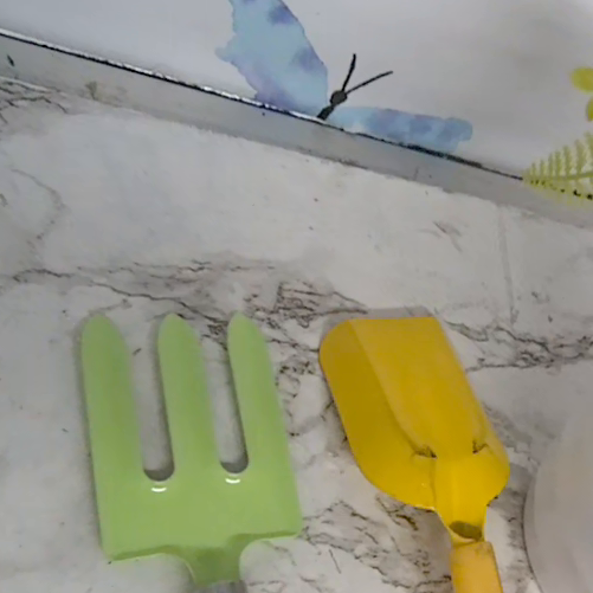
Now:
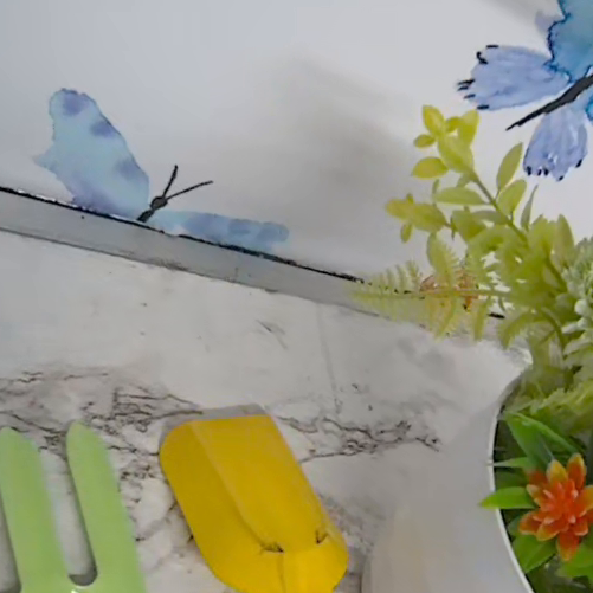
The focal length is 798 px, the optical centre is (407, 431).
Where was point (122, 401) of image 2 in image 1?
[286, 296]
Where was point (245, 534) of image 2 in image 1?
[398, 436]
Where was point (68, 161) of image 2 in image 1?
[248, 54]
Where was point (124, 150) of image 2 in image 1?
[302, 39]
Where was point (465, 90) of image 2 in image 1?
out of view
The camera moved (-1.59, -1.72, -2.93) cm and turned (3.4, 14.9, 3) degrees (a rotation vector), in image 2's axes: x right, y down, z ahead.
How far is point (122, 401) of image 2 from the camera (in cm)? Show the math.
In image 1: (286, 296)
Lens distortion: small, but non-square pixels can throw off triangulation
Estimated depth: about 34.5 cm
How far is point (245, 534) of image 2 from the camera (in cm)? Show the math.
In image 1: (398, 436)
Lens distortion: small, but non-square pixels can throw off triangulation
Estimated depth: about 32.3 cm
